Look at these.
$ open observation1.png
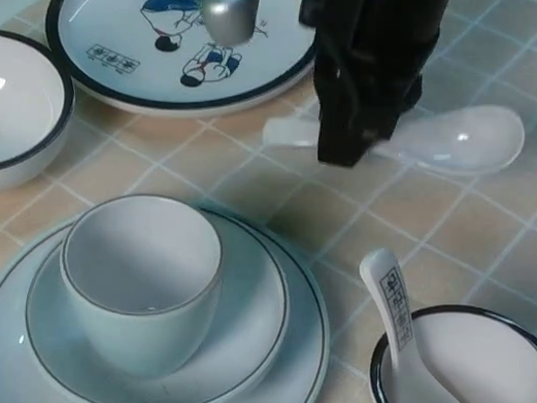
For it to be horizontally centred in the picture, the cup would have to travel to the right.
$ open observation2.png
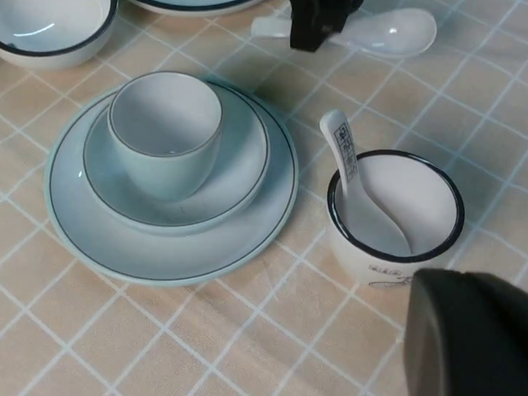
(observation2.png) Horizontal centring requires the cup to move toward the right.
